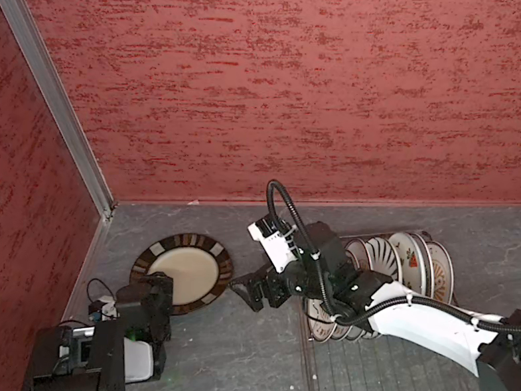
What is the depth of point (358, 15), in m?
0.899
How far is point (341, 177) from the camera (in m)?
1.213
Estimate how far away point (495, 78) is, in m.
1.005
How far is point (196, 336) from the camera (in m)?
1.003
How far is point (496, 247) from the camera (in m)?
1.170
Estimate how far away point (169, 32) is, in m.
0.930
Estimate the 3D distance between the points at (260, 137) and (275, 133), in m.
0.037
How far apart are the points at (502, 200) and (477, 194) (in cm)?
8.2
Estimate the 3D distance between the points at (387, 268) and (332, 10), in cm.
49.2
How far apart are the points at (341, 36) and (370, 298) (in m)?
0.551
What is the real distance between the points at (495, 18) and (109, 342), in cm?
87.3
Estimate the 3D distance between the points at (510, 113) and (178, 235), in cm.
81.3
